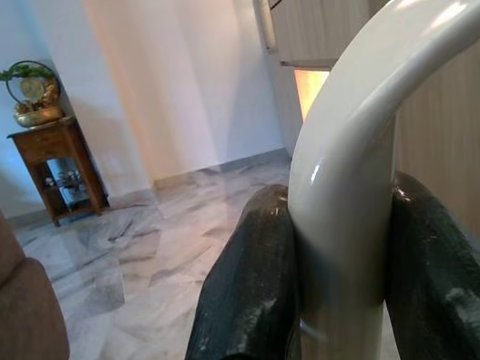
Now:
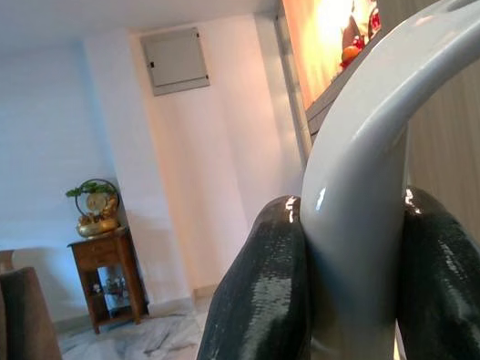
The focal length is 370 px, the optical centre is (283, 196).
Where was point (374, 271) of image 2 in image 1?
on the gripper
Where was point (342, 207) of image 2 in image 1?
moved
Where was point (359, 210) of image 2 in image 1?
moved
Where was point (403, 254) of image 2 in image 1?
on the gripper
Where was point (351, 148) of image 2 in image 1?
moved
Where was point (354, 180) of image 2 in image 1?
moved
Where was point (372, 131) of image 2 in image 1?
moved
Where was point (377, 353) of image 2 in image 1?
on the gripper
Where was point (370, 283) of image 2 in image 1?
on the gripper
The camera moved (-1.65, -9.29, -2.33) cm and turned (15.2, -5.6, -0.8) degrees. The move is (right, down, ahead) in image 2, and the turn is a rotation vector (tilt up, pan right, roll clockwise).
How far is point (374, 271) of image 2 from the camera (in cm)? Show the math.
Match in image 1: it moves with the camera, so can't triangulate
Estimated depth: about 7.2 cm
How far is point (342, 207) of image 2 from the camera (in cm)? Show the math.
Match in image 1: it moved, so can't triangulate
Estimated depth: about 6.6 cm
